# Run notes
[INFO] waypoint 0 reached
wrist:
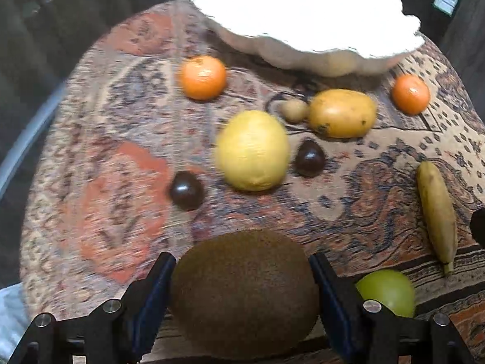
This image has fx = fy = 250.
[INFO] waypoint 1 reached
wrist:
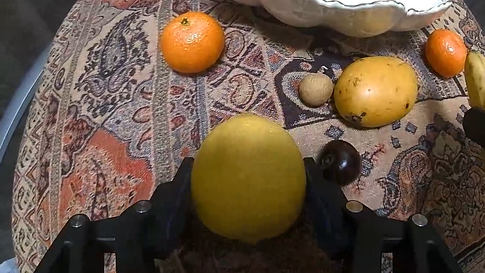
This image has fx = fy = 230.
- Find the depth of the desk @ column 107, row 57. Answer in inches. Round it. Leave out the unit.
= 7
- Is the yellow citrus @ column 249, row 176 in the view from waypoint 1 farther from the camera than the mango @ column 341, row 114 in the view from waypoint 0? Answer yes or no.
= no
